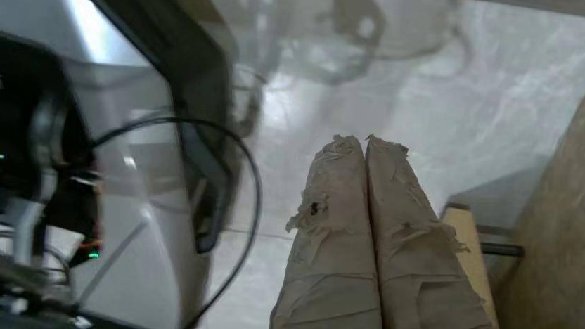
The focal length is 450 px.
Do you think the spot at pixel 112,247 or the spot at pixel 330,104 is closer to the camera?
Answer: The spot at pixel 112,247 is closer to the camera.
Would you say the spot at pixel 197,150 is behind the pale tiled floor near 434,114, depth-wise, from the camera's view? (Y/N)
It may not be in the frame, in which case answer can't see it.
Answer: N
